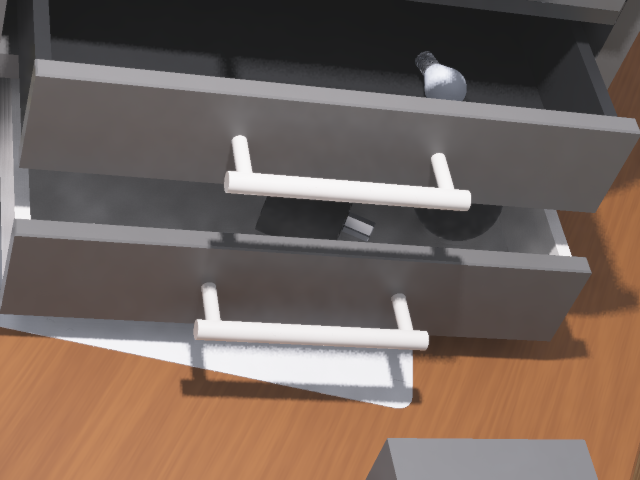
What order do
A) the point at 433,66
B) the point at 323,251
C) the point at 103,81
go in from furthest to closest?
the point at 433,66 → the point at 323,251 → the point at 103,81

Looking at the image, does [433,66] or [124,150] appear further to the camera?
[433,66]

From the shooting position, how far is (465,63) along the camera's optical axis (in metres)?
0.928

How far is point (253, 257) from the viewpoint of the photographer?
2.664 feet

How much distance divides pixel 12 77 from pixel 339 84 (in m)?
0.186

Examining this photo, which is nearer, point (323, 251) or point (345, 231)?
point (323, 251)

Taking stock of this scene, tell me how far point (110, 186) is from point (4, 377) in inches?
5.62

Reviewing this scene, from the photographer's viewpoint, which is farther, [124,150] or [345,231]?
[345,231]

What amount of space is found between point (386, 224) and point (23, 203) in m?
0.242

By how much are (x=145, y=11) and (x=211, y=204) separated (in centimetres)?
12.1

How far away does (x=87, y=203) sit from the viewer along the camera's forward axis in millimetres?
885

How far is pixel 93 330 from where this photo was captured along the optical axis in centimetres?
85.0

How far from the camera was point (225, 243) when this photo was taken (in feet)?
2.641

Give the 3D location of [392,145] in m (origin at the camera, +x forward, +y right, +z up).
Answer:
(0.801, 0.038, 0.050)

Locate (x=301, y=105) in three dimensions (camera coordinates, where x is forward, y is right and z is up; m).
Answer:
(0.769, -0.009, 0.068)

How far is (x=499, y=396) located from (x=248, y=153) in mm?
235

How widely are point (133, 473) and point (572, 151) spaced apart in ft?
0.957

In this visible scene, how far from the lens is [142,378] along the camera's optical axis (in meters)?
0.838

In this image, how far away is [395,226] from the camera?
94.2cm

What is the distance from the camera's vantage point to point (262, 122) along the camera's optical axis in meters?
0.773

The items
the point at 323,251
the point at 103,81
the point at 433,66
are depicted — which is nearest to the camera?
the point at 103,81

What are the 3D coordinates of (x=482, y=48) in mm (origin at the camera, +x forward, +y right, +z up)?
(942, 101, 119)

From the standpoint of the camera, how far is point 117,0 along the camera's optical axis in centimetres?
87.9
